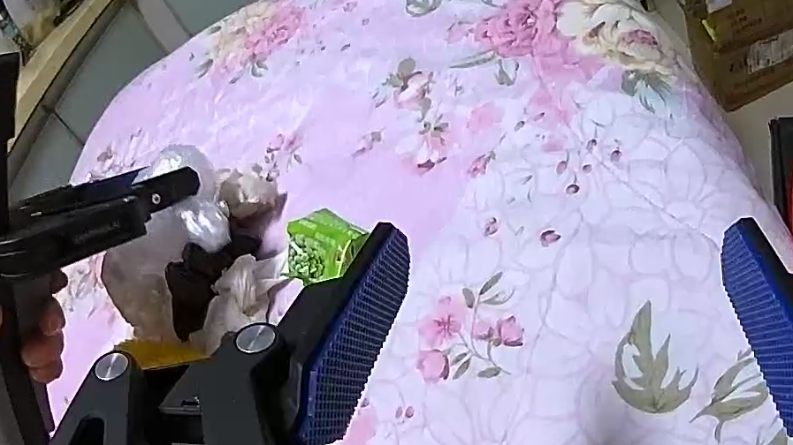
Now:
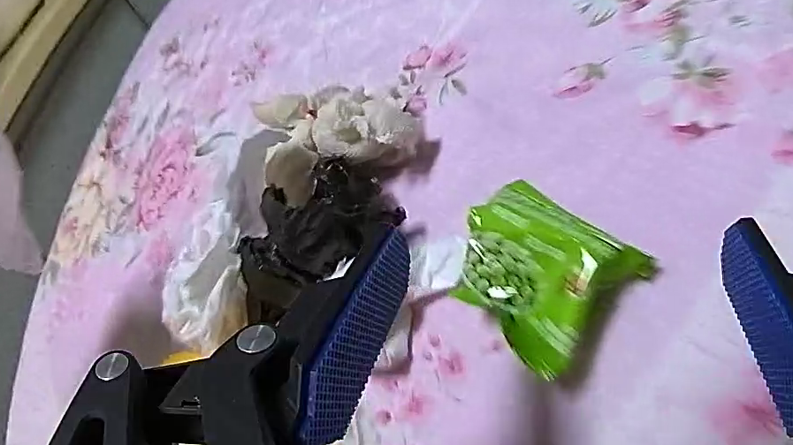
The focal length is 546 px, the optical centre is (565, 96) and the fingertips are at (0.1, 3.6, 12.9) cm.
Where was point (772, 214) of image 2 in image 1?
[464, 209]
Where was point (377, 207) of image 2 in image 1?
[249, 243]
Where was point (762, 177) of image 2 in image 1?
[460, 187]
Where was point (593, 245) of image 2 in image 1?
[350, 233]
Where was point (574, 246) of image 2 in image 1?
[340, 236]
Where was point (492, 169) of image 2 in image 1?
[314, 206]
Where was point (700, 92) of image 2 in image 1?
[432, 140]
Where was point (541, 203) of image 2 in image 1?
[331, 217]
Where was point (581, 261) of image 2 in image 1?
[343, 243]
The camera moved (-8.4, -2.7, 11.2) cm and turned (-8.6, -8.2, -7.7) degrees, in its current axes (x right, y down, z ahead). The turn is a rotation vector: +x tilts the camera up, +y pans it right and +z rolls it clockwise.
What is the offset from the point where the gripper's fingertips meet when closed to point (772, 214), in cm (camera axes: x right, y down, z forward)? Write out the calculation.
In image 1: (464, 209)
Lens distortion: too large to triangulate
Depth by eye ≈ 16.3 cm
Right of the camera ≈ 6.6 cm
Down from the camera ≈ 3.8 cm
Offset = (right, down, depth) - fingertips = (6.6, 3.8, 16.3) - (0.1, 3.6, 12.9) = (6.5, 0.2, 3.4) cm
Between the fingers? no
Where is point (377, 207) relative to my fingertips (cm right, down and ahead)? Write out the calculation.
In image 1: (249, 243)
Lens distortion: too large to triangulate
Depth by eye ≈ 19.8 cm
Right of the camera ≈ -7.3 cm
Down from the camera ≈ 4.3 cm
Offset = (right, down, depth) - fingertips = (-7.3, 4.3, 19.8) - (0.1, 3.6, 12.9) = (-7.4, 0.7, 6.9) cm
Between the fingers? no
